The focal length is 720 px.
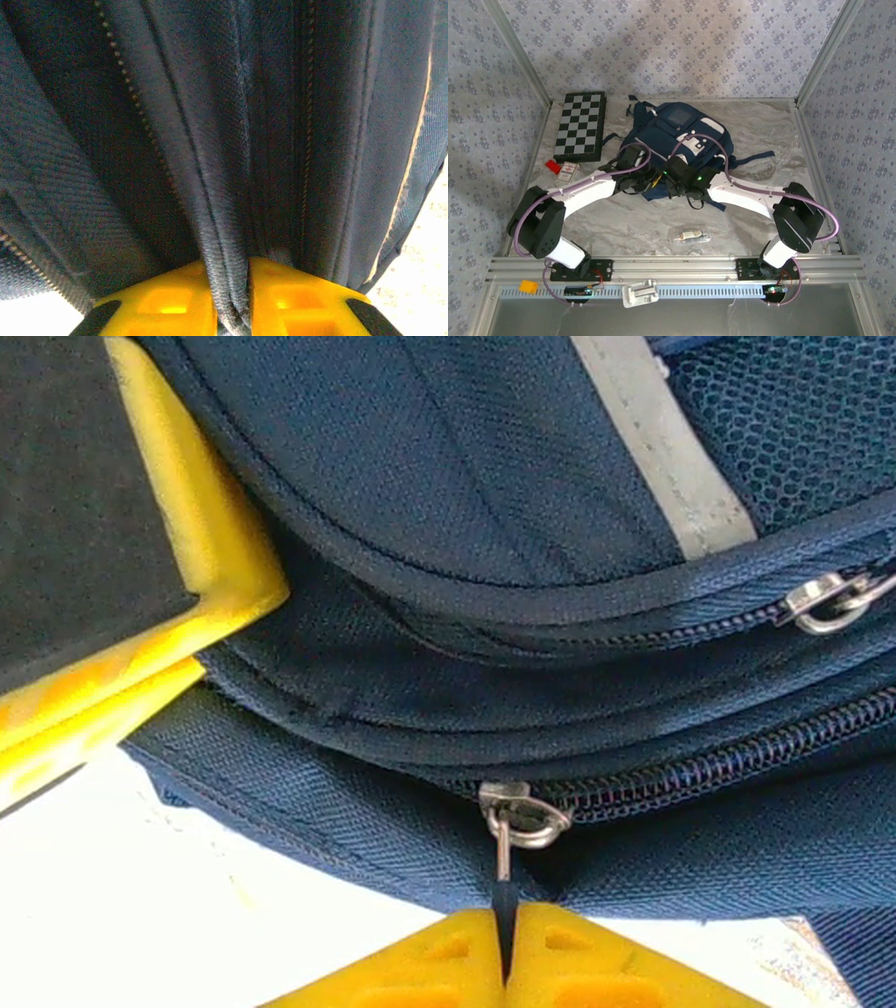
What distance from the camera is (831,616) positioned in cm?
10.1

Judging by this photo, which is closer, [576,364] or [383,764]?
[576,364]

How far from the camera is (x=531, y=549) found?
10.0cm

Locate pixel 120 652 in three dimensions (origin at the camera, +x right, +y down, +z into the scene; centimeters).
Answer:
(-3.6, -0.2, 8.0)

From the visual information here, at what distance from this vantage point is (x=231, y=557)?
92mm

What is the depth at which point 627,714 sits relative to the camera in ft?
0.36

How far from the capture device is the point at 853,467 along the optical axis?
0.302 ft

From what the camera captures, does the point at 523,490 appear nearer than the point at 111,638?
No

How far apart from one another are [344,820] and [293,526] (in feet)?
0.16

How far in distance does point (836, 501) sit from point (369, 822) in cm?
8.4

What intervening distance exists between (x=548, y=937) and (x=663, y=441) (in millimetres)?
66

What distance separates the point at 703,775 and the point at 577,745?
0.82 inches

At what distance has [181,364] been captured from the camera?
0.10 metres

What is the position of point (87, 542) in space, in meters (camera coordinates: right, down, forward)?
(-0.036, -0.013, 0.074)

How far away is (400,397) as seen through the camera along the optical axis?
107 mm

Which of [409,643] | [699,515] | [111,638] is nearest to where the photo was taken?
[111,638]

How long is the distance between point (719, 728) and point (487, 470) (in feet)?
0.18

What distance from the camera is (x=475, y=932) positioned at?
8.3 centimetres

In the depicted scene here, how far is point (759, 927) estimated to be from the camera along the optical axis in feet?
0.56

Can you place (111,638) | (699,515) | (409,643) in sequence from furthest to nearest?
(409,643) > (699,515) > (111,638)

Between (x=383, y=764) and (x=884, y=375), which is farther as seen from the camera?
(x=383, y=764)

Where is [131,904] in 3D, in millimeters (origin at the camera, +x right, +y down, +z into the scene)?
(-87, 64, 202)

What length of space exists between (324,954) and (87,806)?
0.263 feet
